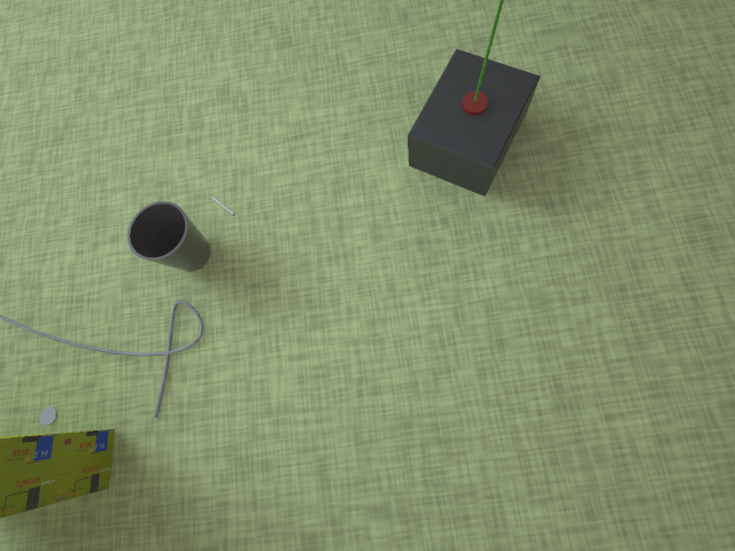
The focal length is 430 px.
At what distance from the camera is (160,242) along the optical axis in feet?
1.699

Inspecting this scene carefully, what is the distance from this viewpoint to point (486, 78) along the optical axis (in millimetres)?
487

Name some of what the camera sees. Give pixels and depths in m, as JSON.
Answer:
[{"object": "cup", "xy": [164, 234], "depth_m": 0.521}]

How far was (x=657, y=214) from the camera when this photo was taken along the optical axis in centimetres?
49.1

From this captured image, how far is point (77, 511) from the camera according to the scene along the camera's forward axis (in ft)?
1.546

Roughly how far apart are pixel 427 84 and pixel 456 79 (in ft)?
0.301

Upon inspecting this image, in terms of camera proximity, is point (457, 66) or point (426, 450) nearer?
point (426, 450)

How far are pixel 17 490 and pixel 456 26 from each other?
71.0 cm

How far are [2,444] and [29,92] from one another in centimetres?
54.9

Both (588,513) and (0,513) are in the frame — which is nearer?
(0,513)

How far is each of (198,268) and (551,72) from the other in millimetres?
512

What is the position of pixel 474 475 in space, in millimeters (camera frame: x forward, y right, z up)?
(437, 108, -202)

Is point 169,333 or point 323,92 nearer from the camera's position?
point 169,333

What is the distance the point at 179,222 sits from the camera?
51.5 cm

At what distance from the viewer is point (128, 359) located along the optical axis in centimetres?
51.4

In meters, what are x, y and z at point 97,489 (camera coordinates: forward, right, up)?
(0.456, -0.285, -0.226)

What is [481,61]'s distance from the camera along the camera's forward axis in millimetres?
494

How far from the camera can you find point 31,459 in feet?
1.257
